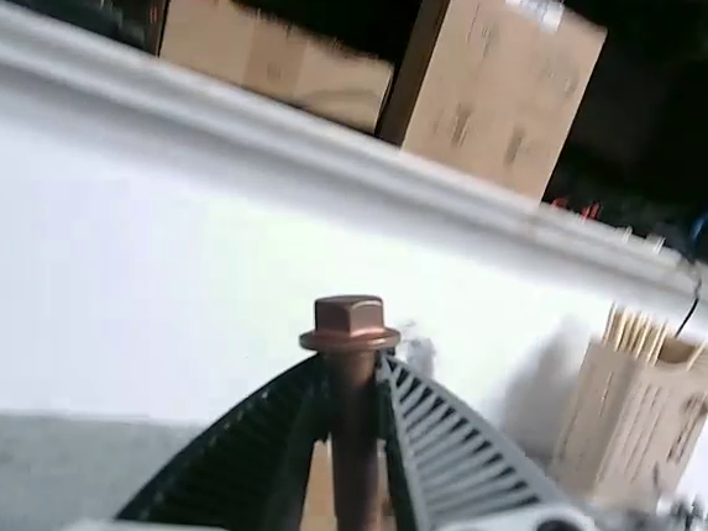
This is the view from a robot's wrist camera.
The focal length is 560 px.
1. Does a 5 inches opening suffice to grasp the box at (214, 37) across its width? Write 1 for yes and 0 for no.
1
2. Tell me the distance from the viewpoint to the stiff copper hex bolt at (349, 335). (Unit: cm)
About 11.8 centimeters from the camera.
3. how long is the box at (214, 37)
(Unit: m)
It's 0.195 meters long.
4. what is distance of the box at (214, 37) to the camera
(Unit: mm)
I'd say 446 millimeters.
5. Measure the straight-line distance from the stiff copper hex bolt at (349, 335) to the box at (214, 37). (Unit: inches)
Close to 15.9 inches.
